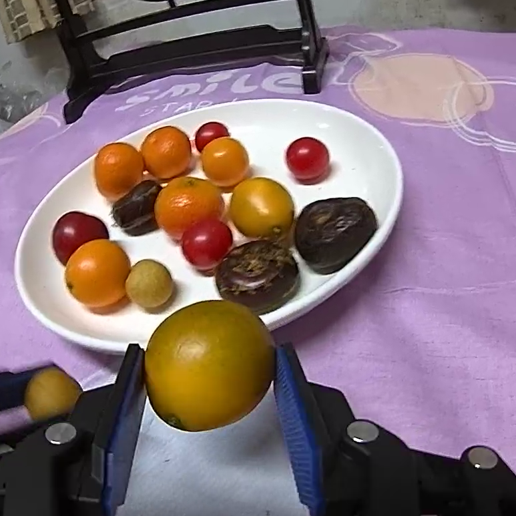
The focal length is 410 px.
the white plate at (365, 165) range from camera: 0.254 meters.
the small tan fruit at (150, 286) range from camera: 0.207 meters.
the small tan fruit at (150, 286) width: 0.025 meters.
straight-line distance the small tan fruit at (150, 286) to the white plate at (365, 165): 0.159 meters.
